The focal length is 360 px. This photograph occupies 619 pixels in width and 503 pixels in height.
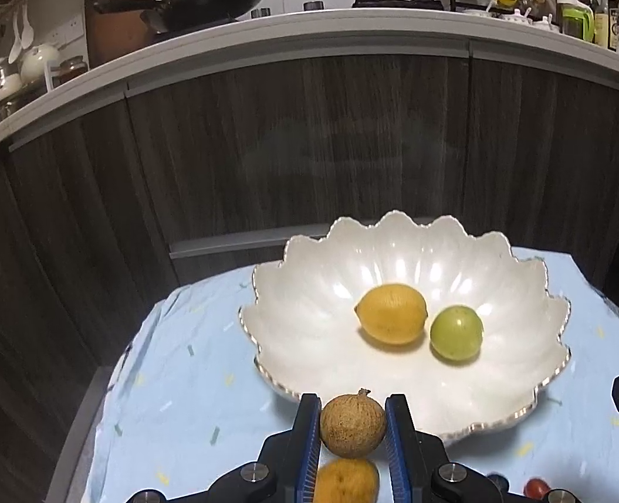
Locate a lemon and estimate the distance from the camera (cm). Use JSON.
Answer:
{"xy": [391, 313], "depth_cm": 29.9}

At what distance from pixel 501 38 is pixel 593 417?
0.564 metres

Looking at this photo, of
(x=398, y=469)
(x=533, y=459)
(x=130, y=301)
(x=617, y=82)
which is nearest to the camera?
(x=398, y=469)

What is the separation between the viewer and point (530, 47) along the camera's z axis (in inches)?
18.56

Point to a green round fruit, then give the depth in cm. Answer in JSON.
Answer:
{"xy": [455, 335], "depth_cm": 28.1}

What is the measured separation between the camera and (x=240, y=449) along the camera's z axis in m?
0.248

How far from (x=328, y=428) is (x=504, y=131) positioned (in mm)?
639

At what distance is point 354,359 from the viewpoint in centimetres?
31.7

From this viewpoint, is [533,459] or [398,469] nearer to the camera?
[398,469]

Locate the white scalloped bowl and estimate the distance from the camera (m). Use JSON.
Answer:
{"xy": [504, 336], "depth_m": 0.303}

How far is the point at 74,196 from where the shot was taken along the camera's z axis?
646 mm

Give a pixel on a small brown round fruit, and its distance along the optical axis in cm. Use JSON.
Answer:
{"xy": [352, 423], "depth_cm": 10.0}

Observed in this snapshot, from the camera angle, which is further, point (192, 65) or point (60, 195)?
point (60, 195)

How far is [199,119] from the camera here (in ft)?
1.908

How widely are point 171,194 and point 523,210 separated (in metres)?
0.689

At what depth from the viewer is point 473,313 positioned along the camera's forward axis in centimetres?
28.7

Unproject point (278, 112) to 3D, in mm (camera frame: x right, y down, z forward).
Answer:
(-55, -235, 576)

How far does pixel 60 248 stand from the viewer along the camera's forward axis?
0.707m

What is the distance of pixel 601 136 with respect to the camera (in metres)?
0.531

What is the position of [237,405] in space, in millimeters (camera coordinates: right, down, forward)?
(-65, 130, 287)

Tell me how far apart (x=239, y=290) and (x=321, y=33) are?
408 millimetres
